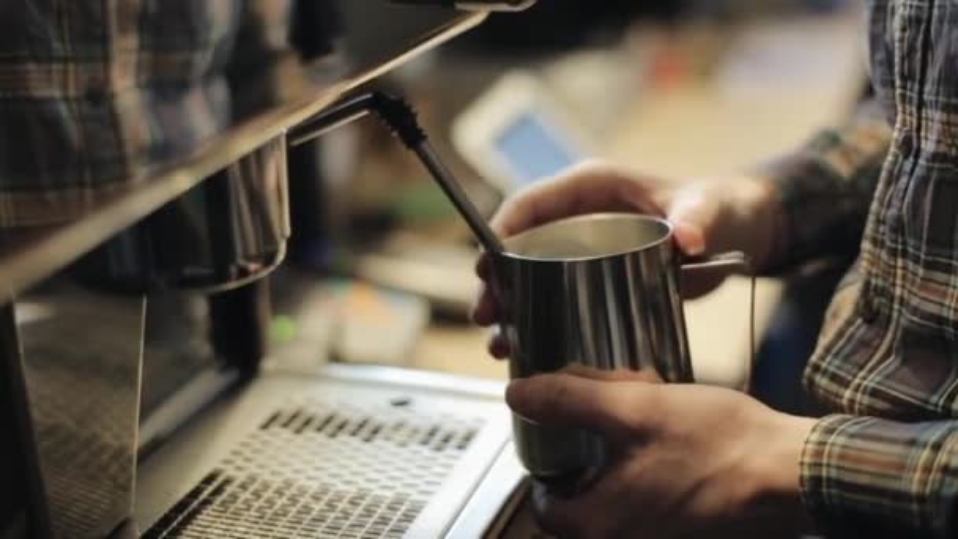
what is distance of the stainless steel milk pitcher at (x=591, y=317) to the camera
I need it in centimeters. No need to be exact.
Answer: It's 84 centimeters away.
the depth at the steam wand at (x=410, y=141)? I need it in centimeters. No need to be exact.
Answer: The camera is 85 centimeters from the steam wand at (x=410, y=141).
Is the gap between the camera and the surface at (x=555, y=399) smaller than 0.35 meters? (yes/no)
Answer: no
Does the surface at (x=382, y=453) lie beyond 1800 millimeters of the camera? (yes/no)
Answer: no
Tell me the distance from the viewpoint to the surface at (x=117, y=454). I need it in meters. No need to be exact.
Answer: About 0.85 meters from the camera.
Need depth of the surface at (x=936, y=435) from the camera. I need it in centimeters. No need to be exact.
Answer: 82 centimeters, roughly.
